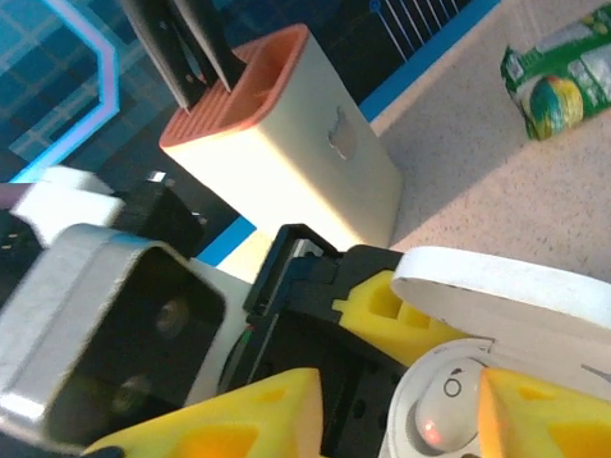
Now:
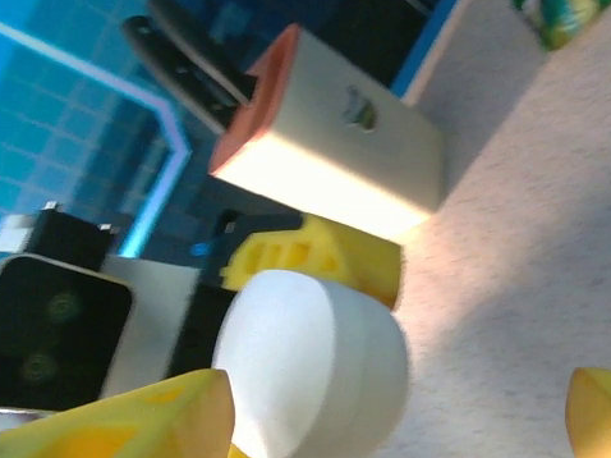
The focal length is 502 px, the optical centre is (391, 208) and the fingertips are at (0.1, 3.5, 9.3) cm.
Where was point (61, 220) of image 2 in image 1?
[169, 201]
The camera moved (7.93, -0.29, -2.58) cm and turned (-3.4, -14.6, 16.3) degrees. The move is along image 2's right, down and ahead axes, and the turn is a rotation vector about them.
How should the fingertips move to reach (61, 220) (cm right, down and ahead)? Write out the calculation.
Match in image 1: (169, 201)
Lens distortion: small
Without the rotation = (169, 201) rotated by (3.4, 14.6, -16.3) degrees = (310, 214)
Parallax in x = 310 - 61 = 249 px
Pixels from centre = 310 - 391 = -81 px
Depth = (focal length * move right - pixels from centre * move ahead) / parallax = (502 * 7.93 - (-81) * (-2.58)) / 249 = (3980.86 - 208.98) / 249 = 3771.88 / 249 = 15.1 cm
Right of the camera = (x - centre x) * depth / focal length = (61 - 391) * 15.1 / 502 = -9.9 cm
Down from the camera = (y - centre y) * depth / focal length = (220 - 208) * 15.1 / 502 = 0.4 cm
Offset = (right, down, depth) - fingertips = (-9.9, 0.4, 15.1) - (0.1, 3.5, 9.3) = (-10.0, -3.1, 5.8) cm
Would the fingertips close on that exact spot? no
